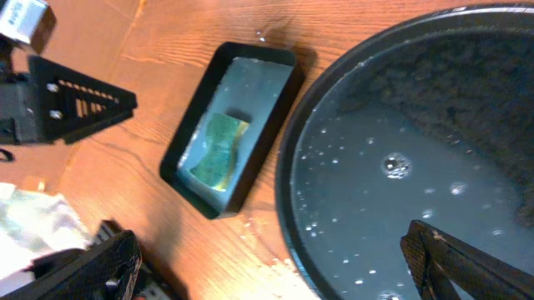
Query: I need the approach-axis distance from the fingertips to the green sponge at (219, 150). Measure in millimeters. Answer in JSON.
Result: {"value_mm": 313}
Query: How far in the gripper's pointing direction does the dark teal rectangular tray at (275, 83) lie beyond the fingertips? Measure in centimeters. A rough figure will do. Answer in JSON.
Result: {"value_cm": 36}
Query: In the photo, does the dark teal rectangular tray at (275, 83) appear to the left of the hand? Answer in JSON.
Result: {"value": false}
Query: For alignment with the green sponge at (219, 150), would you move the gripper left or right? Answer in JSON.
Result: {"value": "left"}
